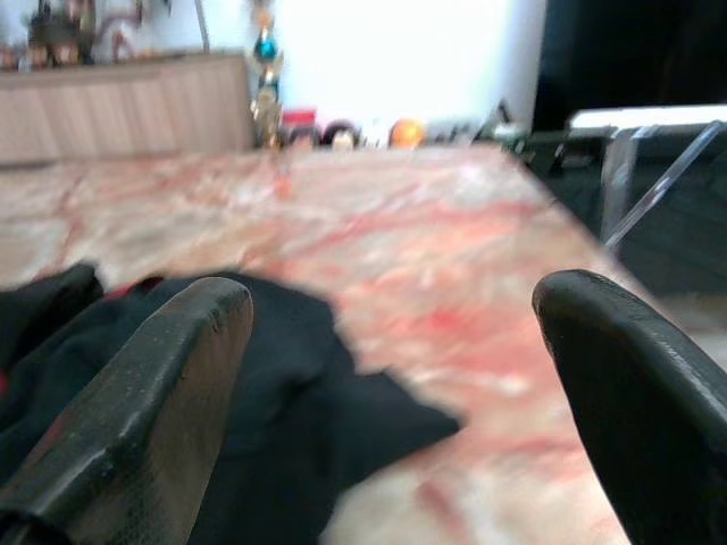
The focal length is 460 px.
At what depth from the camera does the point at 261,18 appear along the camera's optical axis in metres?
1.32

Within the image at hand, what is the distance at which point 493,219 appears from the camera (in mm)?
466

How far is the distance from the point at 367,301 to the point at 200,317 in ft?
0.87

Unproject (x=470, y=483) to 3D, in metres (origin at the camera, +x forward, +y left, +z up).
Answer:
(0.199, -0.045, -0.092)

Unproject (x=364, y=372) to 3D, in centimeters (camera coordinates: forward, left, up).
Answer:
(26.5, 0.2, -5.8)

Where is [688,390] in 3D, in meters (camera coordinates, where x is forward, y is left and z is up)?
(0.060, -0.042, -0.015)

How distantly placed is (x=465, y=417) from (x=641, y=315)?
0.17 meters

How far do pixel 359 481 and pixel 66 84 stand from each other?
1.01 metres

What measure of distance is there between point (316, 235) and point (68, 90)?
76.3cm

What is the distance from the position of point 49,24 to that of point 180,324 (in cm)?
126.6

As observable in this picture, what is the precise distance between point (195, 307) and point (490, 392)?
0.659 feet

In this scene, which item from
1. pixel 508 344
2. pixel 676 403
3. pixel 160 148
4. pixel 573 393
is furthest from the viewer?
pixel 160 148

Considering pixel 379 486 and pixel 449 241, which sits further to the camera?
pixel 449 241

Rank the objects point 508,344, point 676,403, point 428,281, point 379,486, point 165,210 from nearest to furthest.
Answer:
point 676,403
point 379,486
point 508,344
point 428,281
point 165,210

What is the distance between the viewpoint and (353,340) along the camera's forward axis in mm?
299

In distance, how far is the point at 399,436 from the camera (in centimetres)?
21.4

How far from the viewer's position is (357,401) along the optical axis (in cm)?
22.3

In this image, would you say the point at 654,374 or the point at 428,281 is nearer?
the point at 654,374

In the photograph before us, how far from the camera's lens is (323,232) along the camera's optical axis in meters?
0.46

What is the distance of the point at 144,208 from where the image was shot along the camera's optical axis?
56.5 cm

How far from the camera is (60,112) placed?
917 mm

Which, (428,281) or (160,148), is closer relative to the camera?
(428,281)

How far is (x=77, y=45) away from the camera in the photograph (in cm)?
99.5
